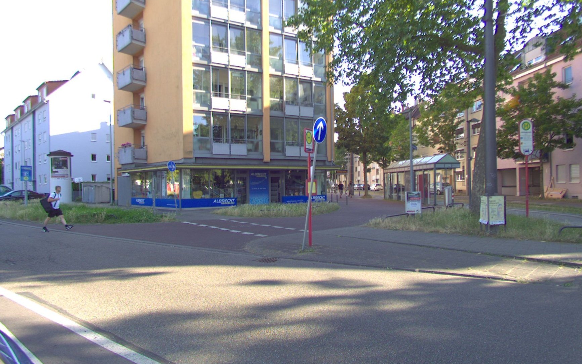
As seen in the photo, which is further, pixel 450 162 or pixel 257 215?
pixel 450 162

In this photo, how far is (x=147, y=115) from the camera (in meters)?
23.7

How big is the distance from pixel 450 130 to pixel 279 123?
27316mm

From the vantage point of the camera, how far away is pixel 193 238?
10616 mm

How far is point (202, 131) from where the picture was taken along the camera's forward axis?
21.9 metres

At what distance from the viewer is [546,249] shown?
822 centimetres

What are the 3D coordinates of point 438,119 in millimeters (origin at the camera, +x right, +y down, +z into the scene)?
(17924, -7395, 41665)

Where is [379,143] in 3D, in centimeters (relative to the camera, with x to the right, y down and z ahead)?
(880, -371, 3391)

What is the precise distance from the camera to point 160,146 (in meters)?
22.4

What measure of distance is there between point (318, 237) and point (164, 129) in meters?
15.5

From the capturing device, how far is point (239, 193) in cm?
2596

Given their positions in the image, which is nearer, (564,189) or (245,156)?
(245,156)

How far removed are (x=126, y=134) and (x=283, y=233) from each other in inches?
785

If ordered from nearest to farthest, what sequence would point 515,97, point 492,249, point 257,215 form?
point 492,249, point 257,215, point 515,97

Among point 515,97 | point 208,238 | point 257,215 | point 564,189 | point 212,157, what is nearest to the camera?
point 208,238

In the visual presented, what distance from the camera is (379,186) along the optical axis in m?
67.3

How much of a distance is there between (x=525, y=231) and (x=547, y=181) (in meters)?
27.4

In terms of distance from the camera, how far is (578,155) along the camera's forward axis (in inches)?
1144

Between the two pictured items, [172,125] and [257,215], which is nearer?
[257,215]

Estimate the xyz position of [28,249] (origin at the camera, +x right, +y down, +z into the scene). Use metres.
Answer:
(-6.98, 1.74, 8.56)

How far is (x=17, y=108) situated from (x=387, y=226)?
2591 inches

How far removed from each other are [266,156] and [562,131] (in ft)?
72.7

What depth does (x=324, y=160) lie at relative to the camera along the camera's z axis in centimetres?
2420
